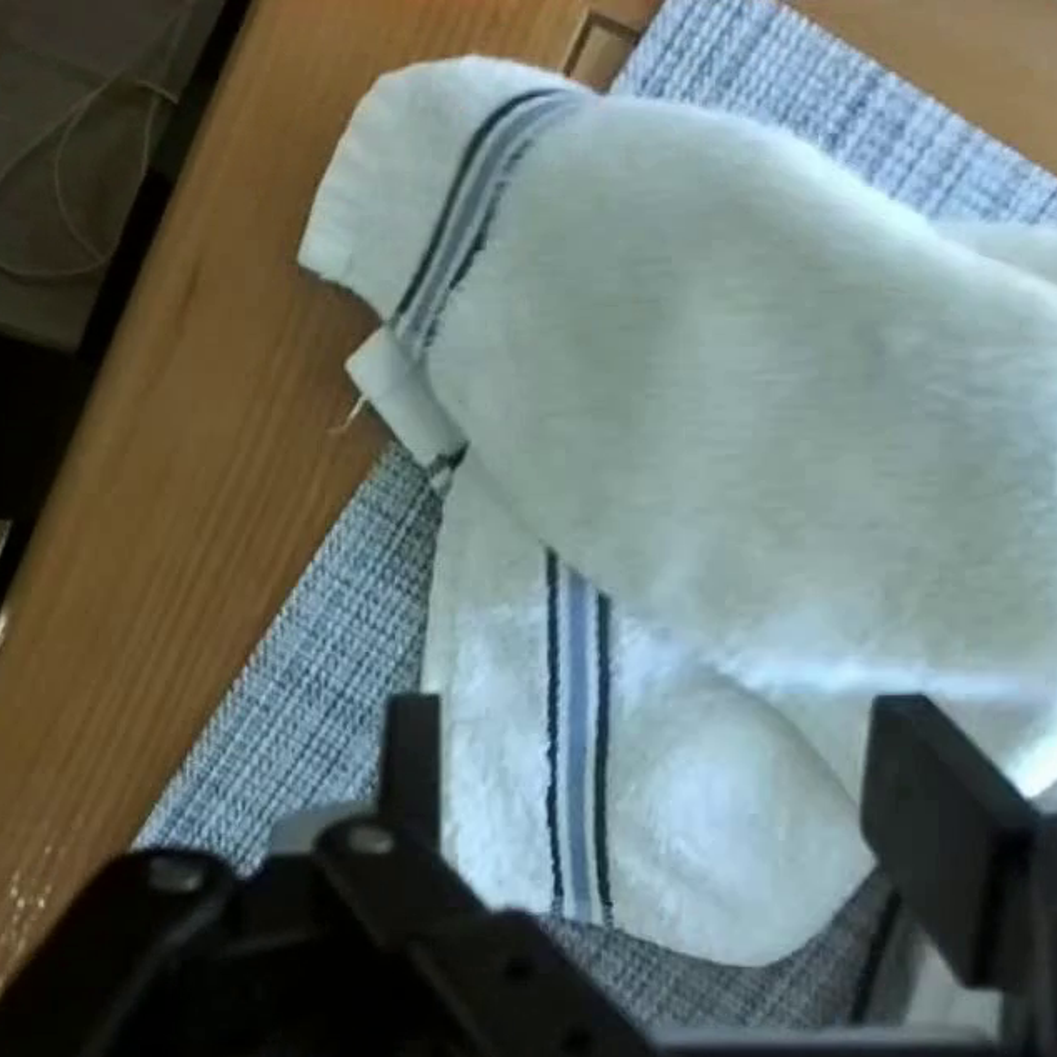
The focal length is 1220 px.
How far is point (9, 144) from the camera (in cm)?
95.6
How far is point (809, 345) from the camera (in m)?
0.27
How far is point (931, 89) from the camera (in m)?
0.31
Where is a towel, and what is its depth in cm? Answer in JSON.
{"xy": [781, 385], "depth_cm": 27.8}
